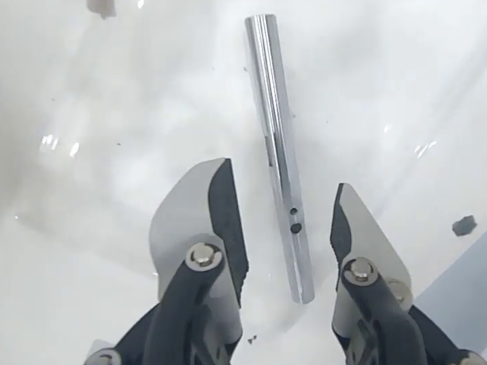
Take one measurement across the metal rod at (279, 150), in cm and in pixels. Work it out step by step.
Physical size ≈ 16.7 cm
Opposite edges: (258, 15), (304, 303)
Size in pixels = √((304 - 258)² + (303 - 15)²) = 292 px
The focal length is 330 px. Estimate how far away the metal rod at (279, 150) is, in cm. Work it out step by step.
Depth = focal length · physical size / size in pixels = 330 · 16.7 / 292 = 18.9 cm
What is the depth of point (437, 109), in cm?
18.1
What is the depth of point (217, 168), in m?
0.120
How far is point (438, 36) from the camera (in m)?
0.168
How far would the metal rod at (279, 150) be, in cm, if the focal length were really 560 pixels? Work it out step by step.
Depth = focal length · physical size / size in pixels = 560 · 16.7 / 292 = 32.0 cm
